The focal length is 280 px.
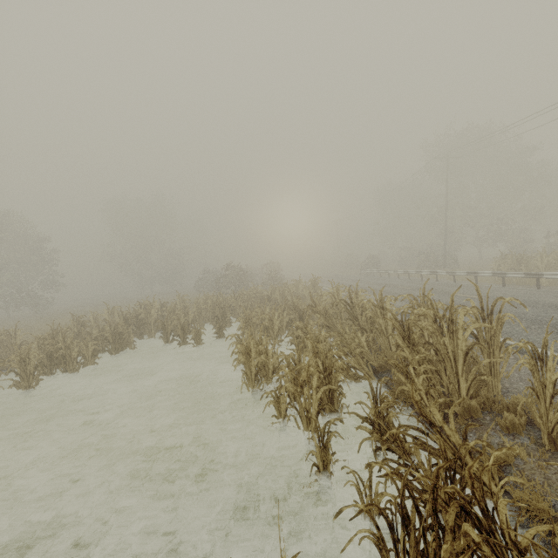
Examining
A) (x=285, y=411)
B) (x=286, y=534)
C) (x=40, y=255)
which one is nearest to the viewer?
(x=286, y=534)

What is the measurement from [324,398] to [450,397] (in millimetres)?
2199

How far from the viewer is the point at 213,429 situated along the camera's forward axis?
6453 mm

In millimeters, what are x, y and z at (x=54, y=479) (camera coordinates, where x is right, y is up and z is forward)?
(-4309, -3858, 5355)

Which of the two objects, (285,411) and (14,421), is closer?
(285,411)

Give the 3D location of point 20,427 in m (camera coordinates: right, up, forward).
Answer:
(-6.99, -4.02, 7.54)

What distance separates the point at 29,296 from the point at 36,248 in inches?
212

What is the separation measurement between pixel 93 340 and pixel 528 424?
13.6 metres

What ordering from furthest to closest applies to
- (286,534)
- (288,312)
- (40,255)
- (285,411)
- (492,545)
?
1. (40,255)
2. (288,312)
3. (285,411)
4. (286,534)
5. (492,545)

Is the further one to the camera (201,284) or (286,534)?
(201,284)

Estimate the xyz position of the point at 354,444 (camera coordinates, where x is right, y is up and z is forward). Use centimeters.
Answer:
(145, -319, 538)

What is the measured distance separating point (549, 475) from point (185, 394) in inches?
319

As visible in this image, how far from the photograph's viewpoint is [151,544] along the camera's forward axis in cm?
382

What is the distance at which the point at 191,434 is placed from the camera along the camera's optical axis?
6.34 meters

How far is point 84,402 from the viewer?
8.71 m

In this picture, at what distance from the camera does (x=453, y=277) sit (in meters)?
20.1

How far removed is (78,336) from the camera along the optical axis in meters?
12.4

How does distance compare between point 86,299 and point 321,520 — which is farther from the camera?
point 86,299

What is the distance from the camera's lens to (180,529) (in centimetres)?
399

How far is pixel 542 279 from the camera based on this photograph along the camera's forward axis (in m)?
15.0

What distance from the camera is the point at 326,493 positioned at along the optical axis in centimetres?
405
